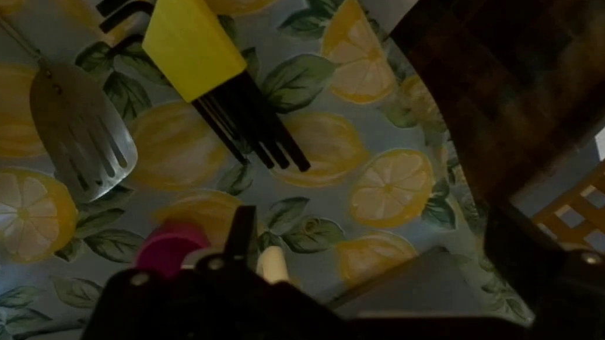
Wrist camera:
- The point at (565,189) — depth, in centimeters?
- 78.3 cm.
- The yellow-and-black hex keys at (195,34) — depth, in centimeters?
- 26.1 cm.
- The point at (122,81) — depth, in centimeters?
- 28.9 cm.
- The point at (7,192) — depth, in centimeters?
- 31.3 cm.
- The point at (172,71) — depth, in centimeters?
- 27.9 cm.
